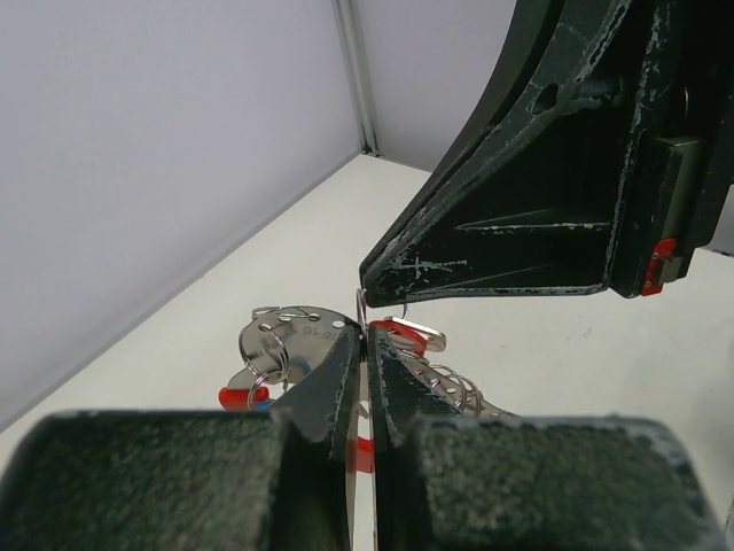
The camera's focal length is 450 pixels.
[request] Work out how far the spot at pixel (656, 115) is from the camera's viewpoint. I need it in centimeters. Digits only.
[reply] 12.2
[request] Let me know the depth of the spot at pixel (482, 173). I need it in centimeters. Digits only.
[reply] 13.4
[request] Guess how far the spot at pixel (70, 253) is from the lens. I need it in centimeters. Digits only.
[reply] 59.3
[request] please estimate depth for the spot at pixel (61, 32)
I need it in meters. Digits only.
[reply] 0.504
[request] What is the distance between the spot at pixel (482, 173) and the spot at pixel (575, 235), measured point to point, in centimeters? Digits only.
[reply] 4.2
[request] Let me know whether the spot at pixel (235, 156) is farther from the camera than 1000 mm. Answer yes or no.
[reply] No.
